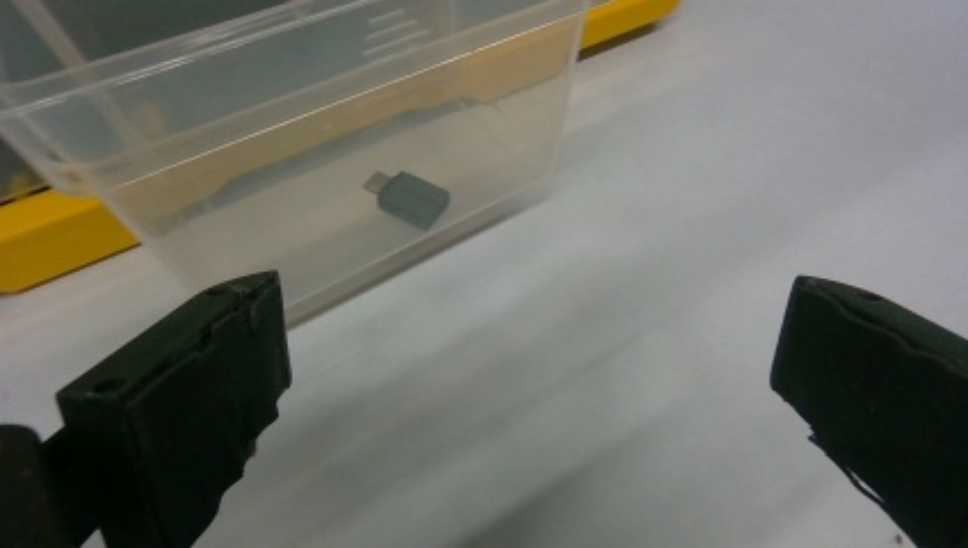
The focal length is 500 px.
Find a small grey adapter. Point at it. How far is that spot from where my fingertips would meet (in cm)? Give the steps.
Where the fingertips would meet: at (526, 307), depth ~ 11.4 cm
Small grey adapter: at (412, 199), depth ~ 14.9 cm
Ahead = object depth - fingertip depth = 14.9 - 11.4 = 3.5 cm
Right of the fingertips ~ -3.1 cm
Down from the fingertips ~ -3.0 cm
Distance = sqrt(ahead**2 + right**2 + down**2) = sqrt(3.5**2 + (-3.1)**2 + (-3.0)**2) = 5.6 cm
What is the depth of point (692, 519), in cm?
13.3
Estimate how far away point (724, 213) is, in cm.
19.0
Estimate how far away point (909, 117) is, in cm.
21.9
